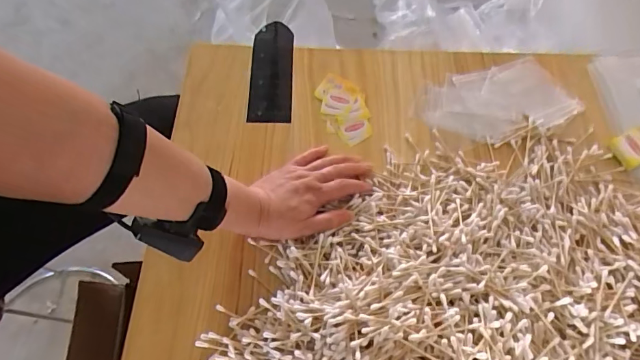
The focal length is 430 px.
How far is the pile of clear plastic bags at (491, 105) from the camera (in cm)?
58.3
